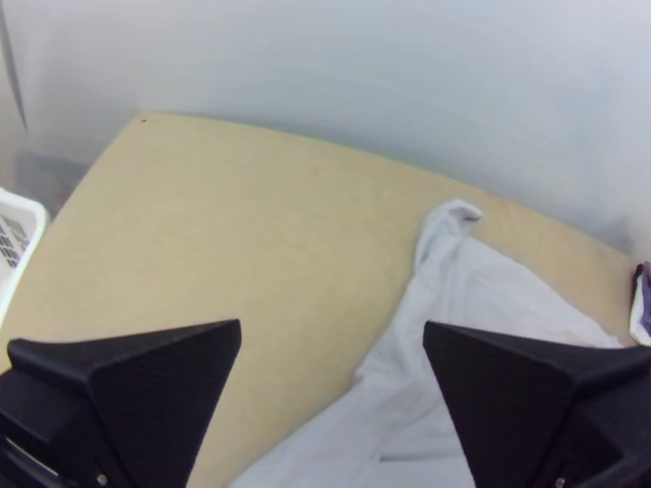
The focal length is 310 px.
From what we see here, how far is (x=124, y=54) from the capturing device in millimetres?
332

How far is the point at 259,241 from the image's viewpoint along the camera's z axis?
1.047 feet

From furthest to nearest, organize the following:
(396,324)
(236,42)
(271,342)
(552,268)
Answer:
1. (552,268)
2. (236,42)
3. (396,324)
4. (271,342)

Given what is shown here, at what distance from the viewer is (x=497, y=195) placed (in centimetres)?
46.1

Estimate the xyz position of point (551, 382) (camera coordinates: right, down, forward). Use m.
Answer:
(0.044, 0.027, 0.044)

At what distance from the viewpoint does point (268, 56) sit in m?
0.355

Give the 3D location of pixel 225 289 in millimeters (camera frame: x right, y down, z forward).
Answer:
(-94, 43, 281)

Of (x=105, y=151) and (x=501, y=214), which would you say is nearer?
(x=105, y=151)

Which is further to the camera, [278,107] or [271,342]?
[278,107]

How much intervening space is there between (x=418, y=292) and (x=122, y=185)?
0.373 m

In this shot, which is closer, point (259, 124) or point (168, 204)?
point (168, 204)

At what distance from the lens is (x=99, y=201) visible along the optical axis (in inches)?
12.04

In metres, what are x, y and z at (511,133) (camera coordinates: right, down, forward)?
(0.290, -0.176, 0.405)

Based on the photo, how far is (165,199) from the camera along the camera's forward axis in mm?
326

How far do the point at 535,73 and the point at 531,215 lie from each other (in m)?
0.244

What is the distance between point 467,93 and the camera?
368mm

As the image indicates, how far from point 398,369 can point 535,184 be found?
1.446ft

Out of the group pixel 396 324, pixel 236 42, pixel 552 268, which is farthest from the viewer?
pixel 552 268

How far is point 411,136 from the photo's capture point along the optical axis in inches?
17.24

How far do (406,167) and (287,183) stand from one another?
0.184 m

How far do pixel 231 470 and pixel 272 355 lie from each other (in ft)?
0.355

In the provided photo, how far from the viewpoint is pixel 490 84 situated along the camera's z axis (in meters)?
0.349
